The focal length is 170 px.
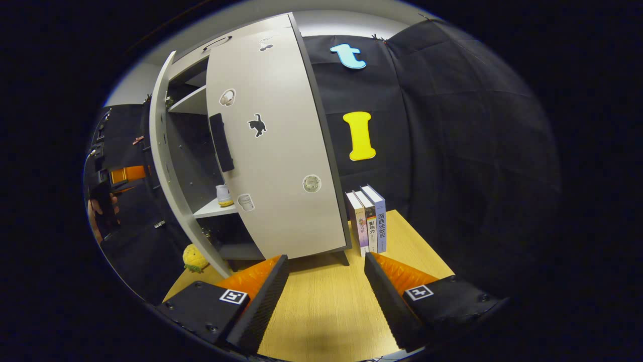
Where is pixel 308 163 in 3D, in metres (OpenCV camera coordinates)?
(-0.030, -0.055, 0.360)

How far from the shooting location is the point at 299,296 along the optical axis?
39.0cm

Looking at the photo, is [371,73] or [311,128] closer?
[311,128]

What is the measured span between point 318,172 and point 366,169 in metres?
0.56

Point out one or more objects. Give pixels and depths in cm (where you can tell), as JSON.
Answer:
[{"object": "table", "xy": [326, 311]}, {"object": "cabinet shelf", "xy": [211, 210], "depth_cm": 43.2}]

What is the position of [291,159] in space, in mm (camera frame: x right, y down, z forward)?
(-68, -65, 352)

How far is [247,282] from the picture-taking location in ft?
0.28

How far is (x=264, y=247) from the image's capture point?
423mm

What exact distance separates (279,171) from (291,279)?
43.0 centimetres

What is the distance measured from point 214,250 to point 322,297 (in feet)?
1.38

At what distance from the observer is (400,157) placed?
2.950 feet

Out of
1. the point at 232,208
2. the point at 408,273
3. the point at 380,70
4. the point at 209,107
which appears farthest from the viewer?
the point at 380,70

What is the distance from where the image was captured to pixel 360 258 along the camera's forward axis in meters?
0.52

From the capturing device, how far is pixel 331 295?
380 millimetres

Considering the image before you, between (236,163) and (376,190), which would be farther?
(376,190)

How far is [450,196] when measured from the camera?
65.4 cm

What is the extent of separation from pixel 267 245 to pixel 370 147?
0.74m

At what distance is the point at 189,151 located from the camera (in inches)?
17.57
